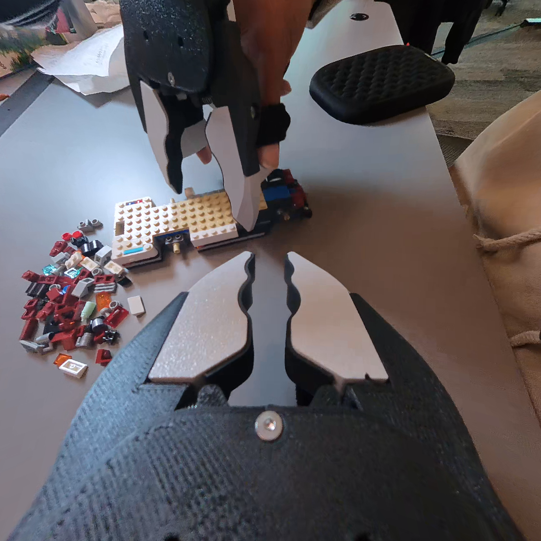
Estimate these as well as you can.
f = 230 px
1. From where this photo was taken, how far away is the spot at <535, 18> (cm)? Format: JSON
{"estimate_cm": 205}
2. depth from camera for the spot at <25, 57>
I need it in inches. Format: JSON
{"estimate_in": 15}
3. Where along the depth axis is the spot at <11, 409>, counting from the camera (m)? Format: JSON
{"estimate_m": 0.16}
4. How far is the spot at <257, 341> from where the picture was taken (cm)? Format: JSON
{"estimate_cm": 17}
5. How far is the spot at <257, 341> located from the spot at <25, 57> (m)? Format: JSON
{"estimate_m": 0.61}
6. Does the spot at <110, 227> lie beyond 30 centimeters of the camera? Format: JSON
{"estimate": false}
